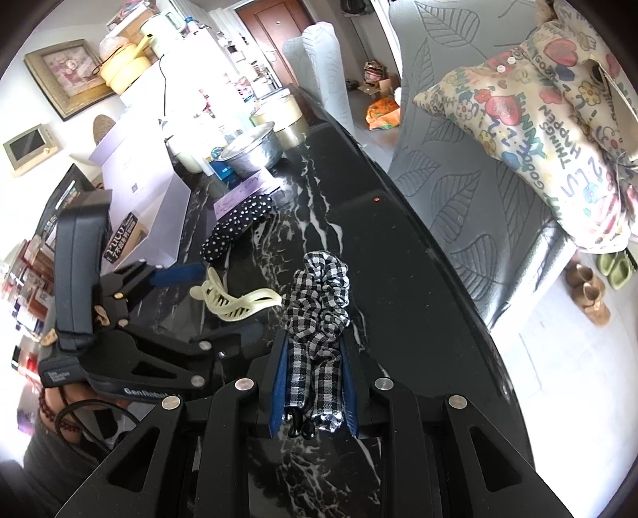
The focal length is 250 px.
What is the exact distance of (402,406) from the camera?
65mm

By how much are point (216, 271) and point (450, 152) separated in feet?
1.18

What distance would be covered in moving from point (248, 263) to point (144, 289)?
0.344 ft

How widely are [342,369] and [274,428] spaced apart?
0.04 m

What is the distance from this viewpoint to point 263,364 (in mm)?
91

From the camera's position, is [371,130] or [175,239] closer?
[175,239]

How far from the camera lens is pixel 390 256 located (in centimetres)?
17.7

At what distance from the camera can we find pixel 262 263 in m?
0.23

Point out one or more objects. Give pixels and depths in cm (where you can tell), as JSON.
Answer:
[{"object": "printed pillow", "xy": [558, 132]}, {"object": "black-and-white checked scrunchie", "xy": [319, 303], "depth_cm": 12.7}, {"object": "grey leaf-patterned sofa", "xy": [459, 167], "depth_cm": 28.4}]

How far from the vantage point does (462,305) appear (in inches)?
5.35

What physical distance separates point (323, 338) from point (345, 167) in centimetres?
21.9

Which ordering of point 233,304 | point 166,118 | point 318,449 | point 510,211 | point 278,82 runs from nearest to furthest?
1. point 318,449
2. point 233,304
3. point 510,211
4. point 166,118
5. point 278,82

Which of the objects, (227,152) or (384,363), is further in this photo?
(227,152)

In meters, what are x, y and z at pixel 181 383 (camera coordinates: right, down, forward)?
(-0.067, 0.056, 0.102)

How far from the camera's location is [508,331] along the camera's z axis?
25.6 cm

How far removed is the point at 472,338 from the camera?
0.399 feet

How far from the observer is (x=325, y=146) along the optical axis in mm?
317

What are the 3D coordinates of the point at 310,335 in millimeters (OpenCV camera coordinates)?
(-1, 30, 114)
